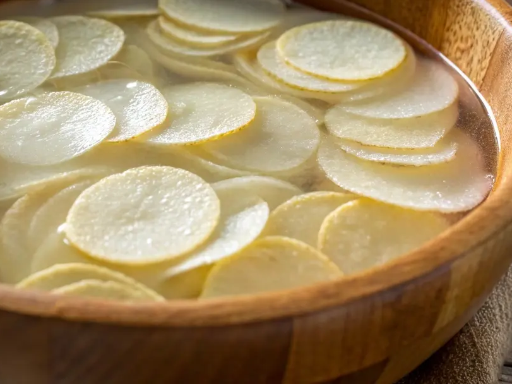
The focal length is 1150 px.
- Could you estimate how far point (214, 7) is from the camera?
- Approx. 495 millimeters.
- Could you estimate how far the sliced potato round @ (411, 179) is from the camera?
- Approx. 404 millimeters.
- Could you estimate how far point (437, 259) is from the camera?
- Approx. 315 millimeters.
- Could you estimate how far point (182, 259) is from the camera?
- Approx. 362 millimeters.
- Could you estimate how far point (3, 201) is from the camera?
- Approx. 393 millimeters.
